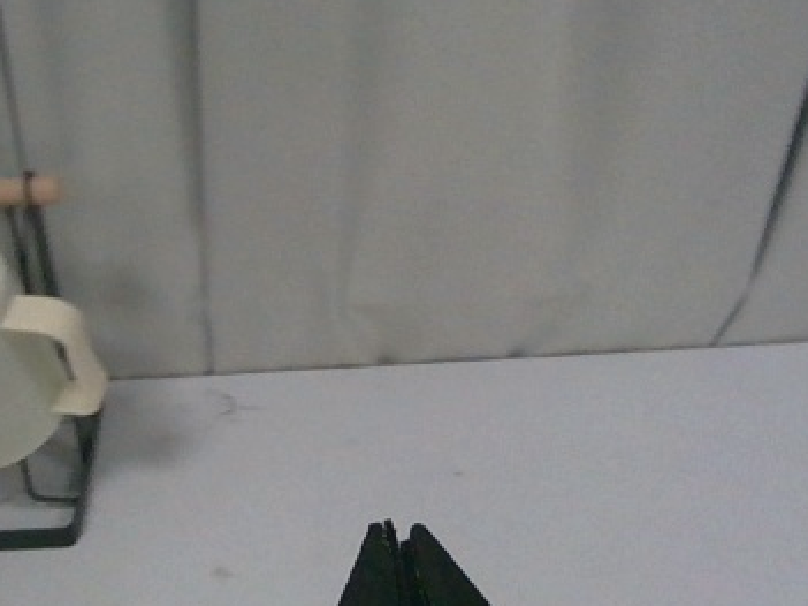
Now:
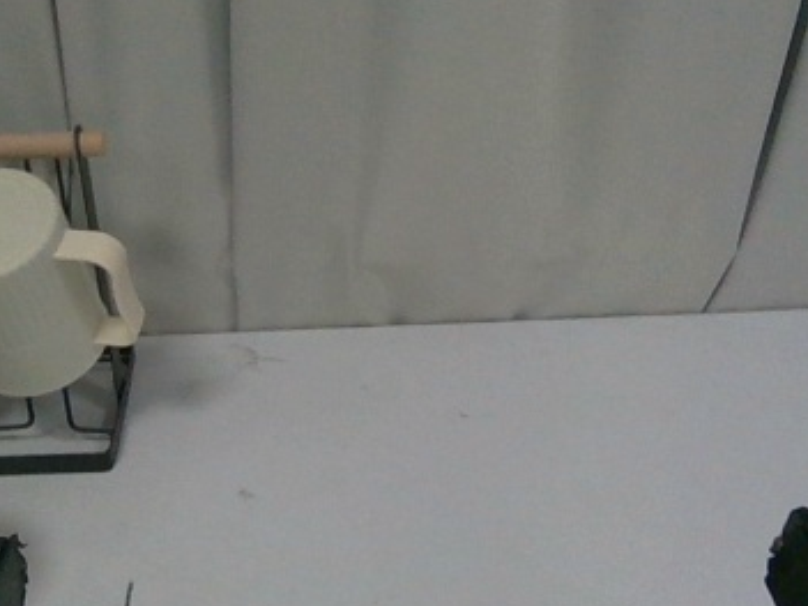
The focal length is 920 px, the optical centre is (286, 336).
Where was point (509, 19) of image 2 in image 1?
[507, 43]
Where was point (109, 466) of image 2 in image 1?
[72, 541]
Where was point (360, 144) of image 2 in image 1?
[343, 179]
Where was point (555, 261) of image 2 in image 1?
[556, 297]
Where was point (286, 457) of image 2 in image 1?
[267, 525]
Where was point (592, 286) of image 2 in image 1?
[595, 322]
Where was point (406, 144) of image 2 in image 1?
[394, 178]
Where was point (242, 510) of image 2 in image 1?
[219, 592]
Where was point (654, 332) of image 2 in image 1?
[661, 370]
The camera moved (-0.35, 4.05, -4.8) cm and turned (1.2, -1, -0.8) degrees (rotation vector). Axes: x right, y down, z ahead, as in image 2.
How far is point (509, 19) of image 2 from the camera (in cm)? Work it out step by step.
Same point in image 1: (507, 43)
Lens distortion: small
With the camera's turn undone = (507, 43) rotated by (-1.2, 1, 0.8) degrees = (527, 66)
Disparity in y = 66 - 19 = 47 px
Pixels from centre = 66 - 336 = -270 px
Depth = (focal length * move down - pixels from centre * move ahead) / disparity = (920 * 4.05 - (-270) * (-4.8)) / 47 = (3726 - 1296) / 47 = 2430 / 47 = 51.7 cm
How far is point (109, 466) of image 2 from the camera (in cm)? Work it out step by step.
Same point in image 1: (72, 541)
Lens distortion: small
With the camera's turn undone = (72, 541) rotated by (-1.2, 1, 0.8) degrees = (85, 558)
Disparity in y = 558 - 466 = 92 px
Pixels from centre = 558 - 336 = 222 px
Depth = (focal length * move down - pixels from centre * move ahead) / disparity = (920 * 4.05 - 222 * (-4.8)) / 92 = (3726 - (-1065.6)) / 92 = 4791.6 / 92 = 52.1 cm
